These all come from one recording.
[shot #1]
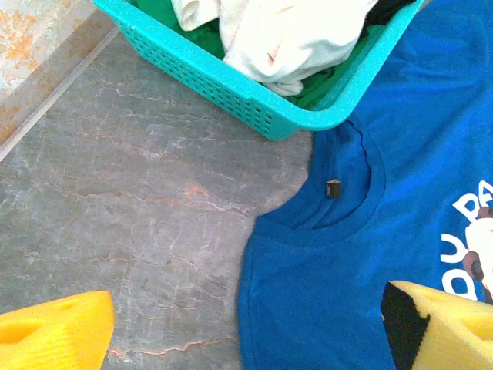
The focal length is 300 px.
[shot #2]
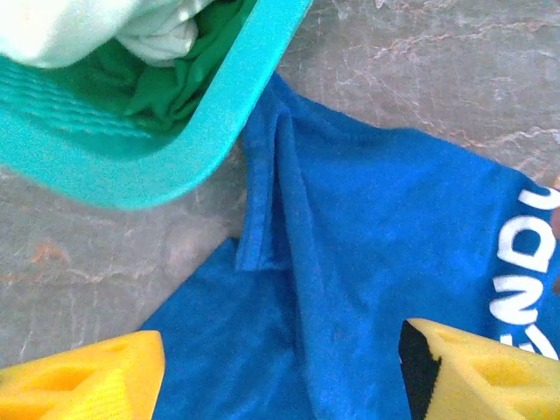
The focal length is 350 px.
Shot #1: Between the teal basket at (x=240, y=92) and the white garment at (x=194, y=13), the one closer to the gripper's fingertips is the teal basket.
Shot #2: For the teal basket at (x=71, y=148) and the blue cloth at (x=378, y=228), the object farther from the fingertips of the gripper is the blue cloth.
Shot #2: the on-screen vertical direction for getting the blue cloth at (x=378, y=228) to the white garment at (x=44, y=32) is up
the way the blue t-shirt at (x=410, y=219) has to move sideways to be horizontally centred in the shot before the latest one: left.
